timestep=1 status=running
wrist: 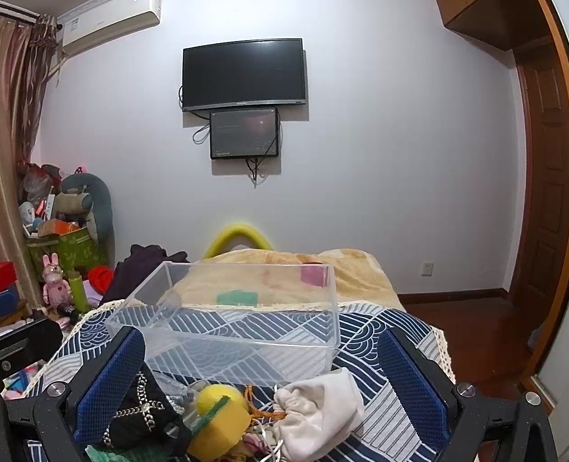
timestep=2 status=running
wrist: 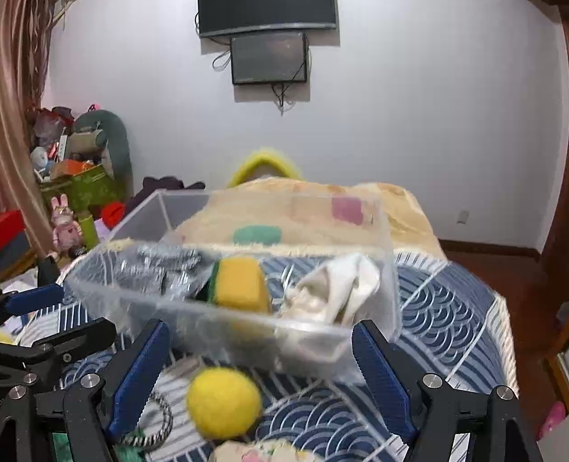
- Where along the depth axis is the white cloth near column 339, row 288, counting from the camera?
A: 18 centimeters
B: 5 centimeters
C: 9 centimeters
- A
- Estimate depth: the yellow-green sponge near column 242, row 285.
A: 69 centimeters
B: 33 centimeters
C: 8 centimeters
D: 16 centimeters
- D
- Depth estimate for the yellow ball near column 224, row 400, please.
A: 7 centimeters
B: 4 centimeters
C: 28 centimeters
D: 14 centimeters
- D
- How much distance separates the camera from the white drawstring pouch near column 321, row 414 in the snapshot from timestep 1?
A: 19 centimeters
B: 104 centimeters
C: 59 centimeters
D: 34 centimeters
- A
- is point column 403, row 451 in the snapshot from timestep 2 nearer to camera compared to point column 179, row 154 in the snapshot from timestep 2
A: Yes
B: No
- A
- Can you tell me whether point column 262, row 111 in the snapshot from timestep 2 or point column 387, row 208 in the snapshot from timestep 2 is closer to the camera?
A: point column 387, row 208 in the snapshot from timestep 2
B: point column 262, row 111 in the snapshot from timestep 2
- A
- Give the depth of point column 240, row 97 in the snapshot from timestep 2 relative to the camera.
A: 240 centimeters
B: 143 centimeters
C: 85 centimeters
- B
